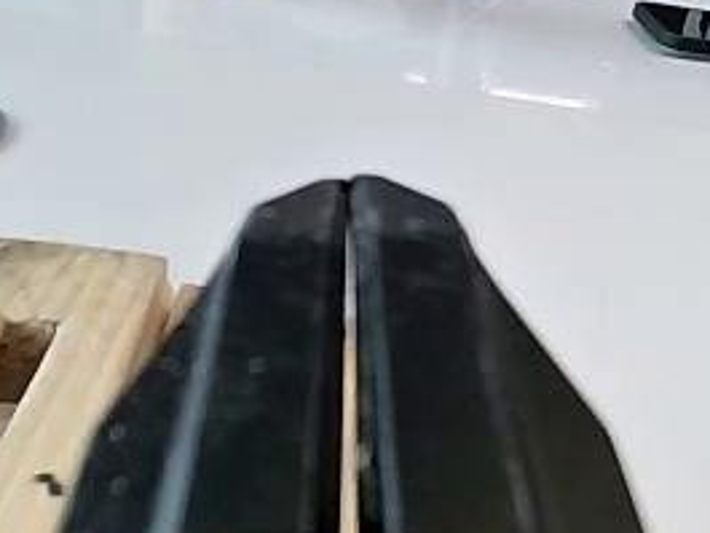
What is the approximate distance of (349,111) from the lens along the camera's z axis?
0.370 metres

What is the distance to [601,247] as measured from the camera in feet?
0.992

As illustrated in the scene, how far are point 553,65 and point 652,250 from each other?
7.41 inches

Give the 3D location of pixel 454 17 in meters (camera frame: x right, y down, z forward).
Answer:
(0.064, -0.160, 0.507)

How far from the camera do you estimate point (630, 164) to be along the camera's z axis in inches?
14.32

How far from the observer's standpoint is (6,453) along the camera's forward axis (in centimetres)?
16.0

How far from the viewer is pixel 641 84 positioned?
1.484ft

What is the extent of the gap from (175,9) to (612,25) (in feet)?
0.955

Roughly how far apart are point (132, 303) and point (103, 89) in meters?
0.186

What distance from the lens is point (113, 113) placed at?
0.335 m

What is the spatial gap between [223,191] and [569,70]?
0.245 meters

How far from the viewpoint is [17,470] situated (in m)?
0.158

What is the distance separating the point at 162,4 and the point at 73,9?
5.2cm

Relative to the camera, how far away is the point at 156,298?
206mm

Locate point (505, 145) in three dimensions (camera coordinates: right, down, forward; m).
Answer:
(0.067, -0.055, 0.363)

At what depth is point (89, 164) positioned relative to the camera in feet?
0.982

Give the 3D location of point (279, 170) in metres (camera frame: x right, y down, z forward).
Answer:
(-0.030, -0.038, 0.316)
